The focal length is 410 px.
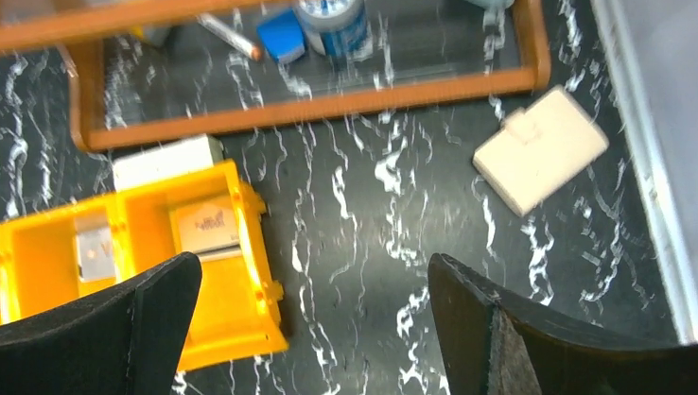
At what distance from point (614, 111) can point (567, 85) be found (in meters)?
0.051

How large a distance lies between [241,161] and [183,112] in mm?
91

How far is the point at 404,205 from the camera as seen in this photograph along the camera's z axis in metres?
0.423

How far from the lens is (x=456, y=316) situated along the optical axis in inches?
4.59

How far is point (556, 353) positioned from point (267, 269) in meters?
0.336

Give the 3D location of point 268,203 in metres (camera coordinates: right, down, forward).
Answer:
(-0.087, 0.007, 0.437)

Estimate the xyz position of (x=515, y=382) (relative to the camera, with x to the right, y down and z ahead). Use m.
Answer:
(0.033, 0.037, 0.081)

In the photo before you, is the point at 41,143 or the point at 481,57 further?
the point at 41,143

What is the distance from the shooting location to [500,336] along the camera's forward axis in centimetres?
8.7

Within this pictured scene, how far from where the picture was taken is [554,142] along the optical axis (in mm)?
399

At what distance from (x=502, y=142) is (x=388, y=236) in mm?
144

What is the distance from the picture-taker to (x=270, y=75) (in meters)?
0.456

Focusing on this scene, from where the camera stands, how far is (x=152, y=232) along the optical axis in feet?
1.306

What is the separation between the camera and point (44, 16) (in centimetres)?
31.7

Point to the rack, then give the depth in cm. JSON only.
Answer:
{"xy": [309, 110], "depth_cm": 42.6}

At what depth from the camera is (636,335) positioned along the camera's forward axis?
38.5 centimetres

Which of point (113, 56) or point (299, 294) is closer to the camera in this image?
point (299, 294)

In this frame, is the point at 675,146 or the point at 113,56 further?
the point at 113,56
